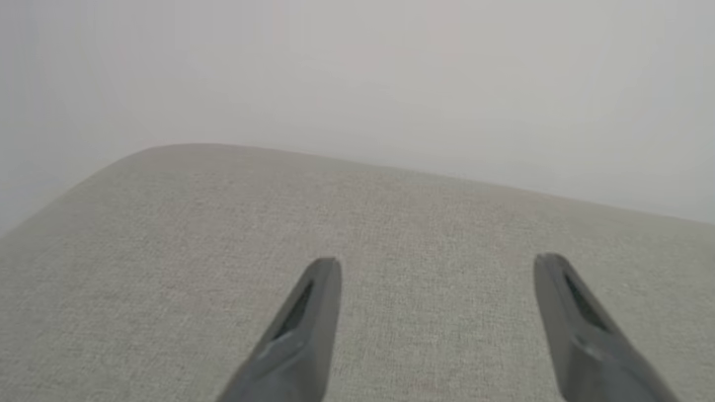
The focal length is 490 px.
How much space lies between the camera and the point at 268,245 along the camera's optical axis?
1.176ft

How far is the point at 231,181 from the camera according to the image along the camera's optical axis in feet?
1.48

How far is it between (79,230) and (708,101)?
0.68 metres

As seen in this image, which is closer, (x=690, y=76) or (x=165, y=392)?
(x=165, y=392)

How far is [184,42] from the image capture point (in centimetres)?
61.5

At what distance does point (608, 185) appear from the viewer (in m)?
0.62

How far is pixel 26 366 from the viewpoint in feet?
0.87

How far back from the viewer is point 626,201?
2.040 feet

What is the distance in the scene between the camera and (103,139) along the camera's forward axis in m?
0.69

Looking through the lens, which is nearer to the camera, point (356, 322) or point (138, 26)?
point (356, 322)

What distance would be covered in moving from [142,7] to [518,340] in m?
0.56

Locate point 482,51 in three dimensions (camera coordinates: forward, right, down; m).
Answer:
(0.564, 0.149, -0.180)

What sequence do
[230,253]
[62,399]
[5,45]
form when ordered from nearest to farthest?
[62,399], [230,253], [5,45]

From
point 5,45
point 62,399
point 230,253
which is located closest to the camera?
point 62,399

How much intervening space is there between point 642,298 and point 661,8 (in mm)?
385

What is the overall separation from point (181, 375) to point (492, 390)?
0.16 m

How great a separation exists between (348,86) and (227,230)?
29.8 centimetres

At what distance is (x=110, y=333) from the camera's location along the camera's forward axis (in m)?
0.28

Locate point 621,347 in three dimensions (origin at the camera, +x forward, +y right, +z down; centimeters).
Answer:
(6.9, 4.0, 2.2)

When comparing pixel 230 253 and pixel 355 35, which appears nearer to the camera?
pixel 230 253

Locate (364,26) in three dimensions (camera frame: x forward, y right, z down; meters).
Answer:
(0.573, 0.009, -0.206)

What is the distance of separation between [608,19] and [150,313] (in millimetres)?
540

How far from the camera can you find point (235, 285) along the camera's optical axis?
0.32 meters
